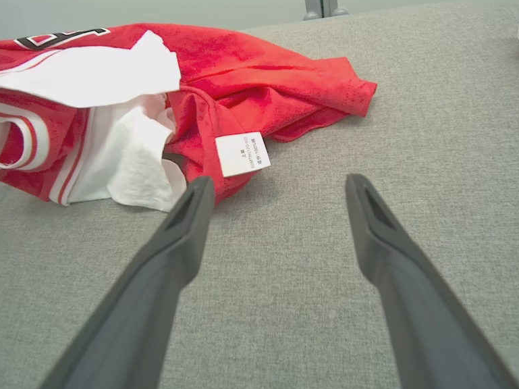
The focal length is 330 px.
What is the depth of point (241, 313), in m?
0.195
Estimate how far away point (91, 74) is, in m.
0.235
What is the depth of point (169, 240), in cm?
8.2
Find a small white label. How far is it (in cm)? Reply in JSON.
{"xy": [241, 150], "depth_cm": 22.1}
